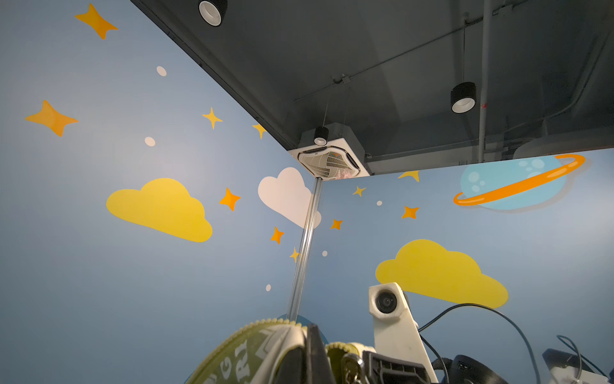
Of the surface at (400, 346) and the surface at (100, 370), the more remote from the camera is the surface at (100, 370).
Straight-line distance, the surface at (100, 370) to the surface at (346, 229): 820 mm.
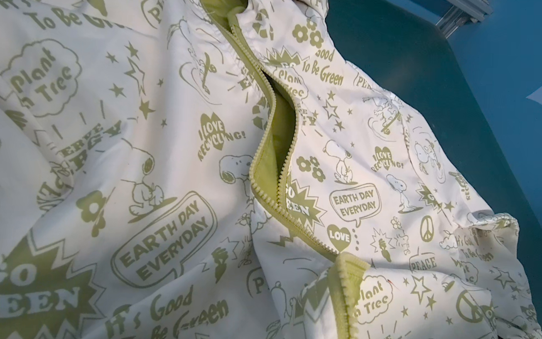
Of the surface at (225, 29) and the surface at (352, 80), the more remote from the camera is the surface at (352, 80).
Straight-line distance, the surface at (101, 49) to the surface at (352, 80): 267 mm.
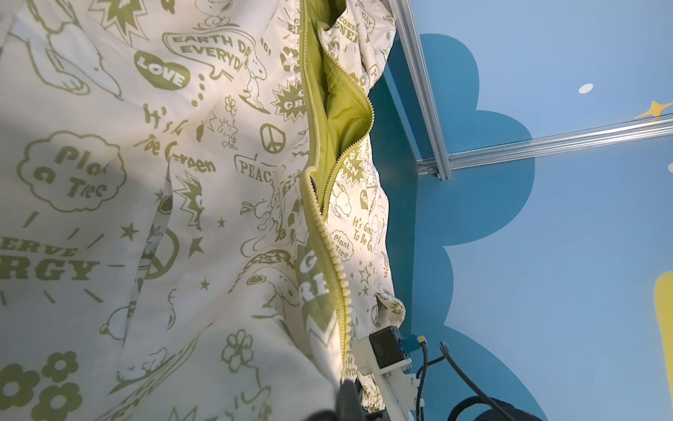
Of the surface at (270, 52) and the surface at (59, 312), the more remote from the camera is the surface at (270, 52).
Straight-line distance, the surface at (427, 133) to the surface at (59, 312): 763 mm.
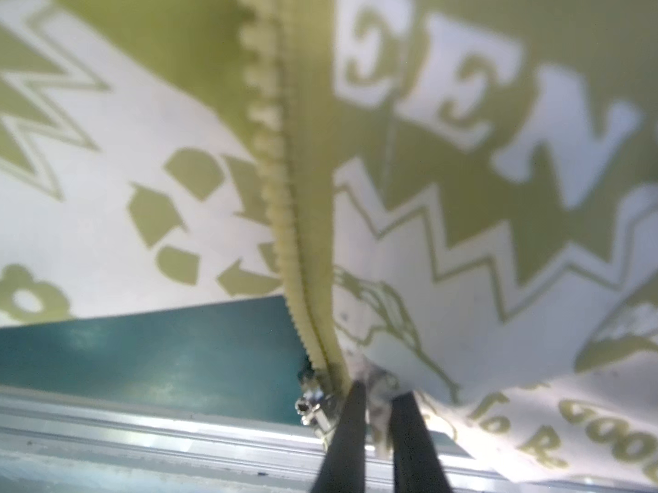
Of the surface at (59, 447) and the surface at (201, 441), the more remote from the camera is the surface at (59, 447).
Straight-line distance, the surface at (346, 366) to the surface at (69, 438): 173 mm.
